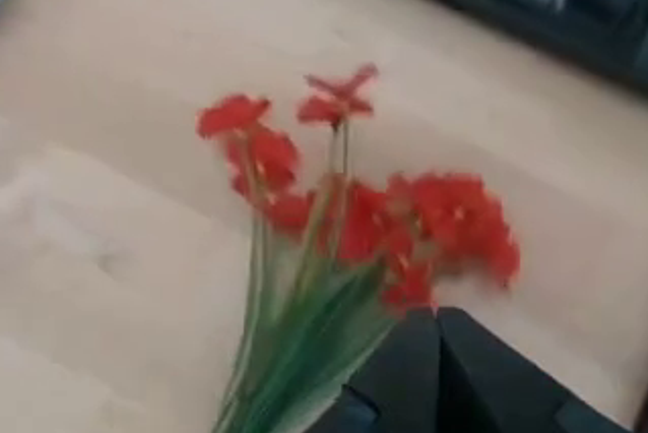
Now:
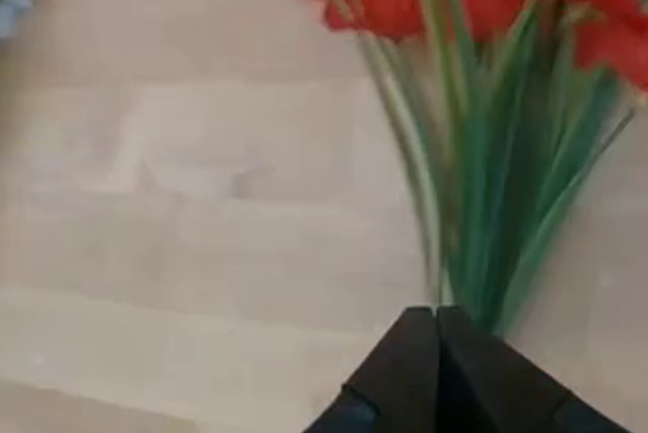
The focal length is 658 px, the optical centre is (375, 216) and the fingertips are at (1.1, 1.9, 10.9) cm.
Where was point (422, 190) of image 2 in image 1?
[247, 338]
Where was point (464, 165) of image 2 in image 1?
[282, 337]
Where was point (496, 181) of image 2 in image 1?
[297, 360]
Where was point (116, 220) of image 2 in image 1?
out of view
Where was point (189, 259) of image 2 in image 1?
[29, 296]
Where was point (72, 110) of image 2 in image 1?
out of view
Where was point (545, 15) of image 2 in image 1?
[376, 267]
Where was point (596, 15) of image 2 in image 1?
[401, 285]
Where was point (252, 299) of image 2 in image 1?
[72, 351]
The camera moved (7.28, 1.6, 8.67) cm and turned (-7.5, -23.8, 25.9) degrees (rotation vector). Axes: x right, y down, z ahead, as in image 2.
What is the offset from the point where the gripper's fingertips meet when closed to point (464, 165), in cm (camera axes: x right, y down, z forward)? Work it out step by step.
Match in image 1: (282, 337)
Lens distortion: small
Without the rotation = (282, 337) rotated by (7.5, 23.8, -25.9) degrees = (596, 221)
Shift in x = 596 - 464 = 132 px
Pixels from centre = 596 - 375 = 221 px
Depth = (focal length · move right - pixels from centre · move ahead) / shift = (658 · 7.28 - 221 · 8.67) / 132 = (4790.24 - 1916.07) / 132 = 2874.17 / 132 = 21.8 cm
Right of the camera = (x - centre x) · depth / focal length = (464 - 375) · 21.8 / 658 = 2.9 cm
Down from the camera = (y - centre y) · depth / focal length = (165 - 216) · 21.8 / 658 = -1.7 cm
Offset = (right, down, depth) - fingertips = (2.9, -1.7, 21.8) - (1.1, 1.9, 10.9) = (1.8, -3.6, 10.9) cm
If I closed now, would that point be between the fingertips? no
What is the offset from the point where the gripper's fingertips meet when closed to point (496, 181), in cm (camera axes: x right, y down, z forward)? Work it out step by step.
Match in image 1: (297, 360)
Lens distortion: small
Without the rotation = (297, 360) rotated by (7.5, 23.8, -25.9) degrees = (622, 236)
Shift in x = 622 - 496 = 126 px
Pixels from centre = 622 - 375 = 247 px
Depth = (focal length · move right - pixels from centre · move ahead) / shift = (658 · 7.28 - 247 · 8.67) / 126 = (4790.24 - 2141.49) / 126 = 2648.75 / 126 = 21.0 cm
Right of the camera = (x - centre x) · depth / focal length = (496 - 375) · 21.0 / 658 = 3.9 cm
Down from the camera = (y - centre y) · depth / focal length = (181 - 216) · 21.0 / 658 = -1.1 cm
Offset = (right, down, depth) - fingertips = (3.9, -1.1, 21.0) - (1.1, 1.9, 10.9) = (2.8, -3.0, 10.1) cm
If I closed now, would that point be between the fingertips? no
